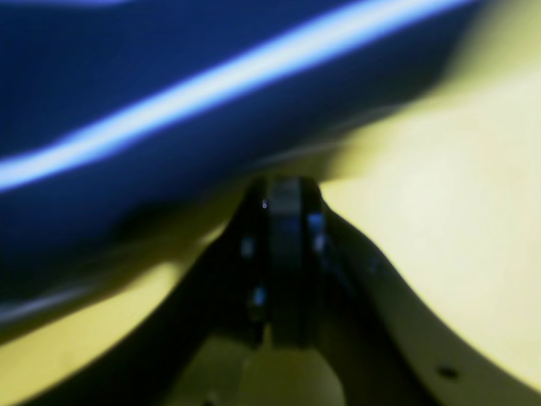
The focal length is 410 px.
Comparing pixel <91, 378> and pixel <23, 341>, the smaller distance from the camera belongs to pixel <91, 378>.
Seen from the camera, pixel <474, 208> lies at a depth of 16.9 cm.
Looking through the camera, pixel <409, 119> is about 16.4 cm away.
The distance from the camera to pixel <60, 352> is 14.5 cm.
